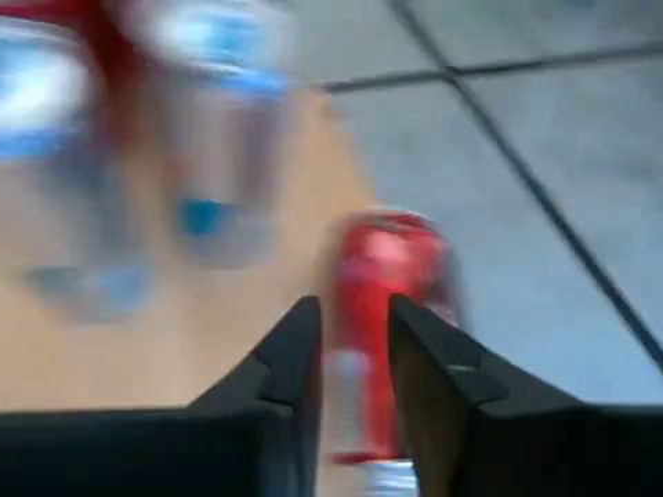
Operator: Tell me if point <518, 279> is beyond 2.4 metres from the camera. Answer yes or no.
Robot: No.
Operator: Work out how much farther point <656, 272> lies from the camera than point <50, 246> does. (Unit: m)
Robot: 1.28 metres.
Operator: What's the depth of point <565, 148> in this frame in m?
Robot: 1.96 metres.
